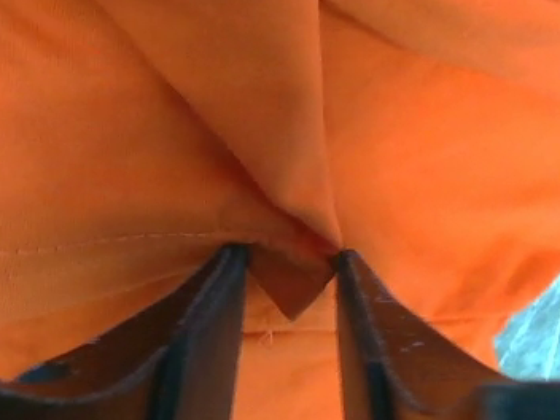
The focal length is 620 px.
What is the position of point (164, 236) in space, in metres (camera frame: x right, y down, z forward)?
(-0.025, 0.006, 0.138)

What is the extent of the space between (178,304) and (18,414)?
6.1 centimetres

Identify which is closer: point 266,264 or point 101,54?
point 101,54

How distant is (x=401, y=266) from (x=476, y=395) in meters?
0.149

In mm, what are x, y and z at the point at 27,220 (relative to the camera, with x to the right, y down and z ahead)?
(-49, 2, 124)

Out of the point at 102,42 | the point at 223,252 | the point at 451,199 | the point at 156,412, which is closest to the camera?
the point at 156,412

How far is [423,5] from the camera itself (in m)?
0.117

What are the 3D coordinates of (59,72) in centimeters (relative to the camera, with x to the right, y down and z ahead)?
(-3.9, -2.5, 11.2)

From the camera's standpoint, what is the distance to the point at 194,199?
0.447ft

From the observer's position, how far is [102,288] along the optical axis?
141mm

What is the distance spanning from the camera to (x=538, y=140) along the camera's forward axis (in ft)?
0.582

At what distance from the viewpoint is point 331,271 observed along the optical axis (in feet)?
0.513

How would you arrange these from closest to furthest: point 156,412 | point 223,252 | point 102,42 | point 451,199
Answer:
point 156,412 → point 102,42 → point 223,252 → point 451,199

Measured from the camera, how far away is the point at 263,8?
0.101 m

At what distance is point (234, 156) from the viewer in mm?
136

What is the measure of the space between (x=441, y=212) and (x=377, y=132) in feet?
0.124

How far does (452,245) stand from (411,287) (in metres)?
0.018

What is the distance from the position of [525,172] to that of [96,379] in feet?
0.484

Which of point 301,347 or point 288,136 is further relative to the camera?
point 301,347

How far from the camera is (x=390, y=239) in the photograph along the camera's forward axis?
0.571 feet

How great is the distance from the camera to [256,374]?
7.00 inches

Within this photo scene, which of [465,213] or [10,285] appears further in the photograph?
[465,213]

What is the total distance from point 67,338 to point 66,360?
2.67 inches
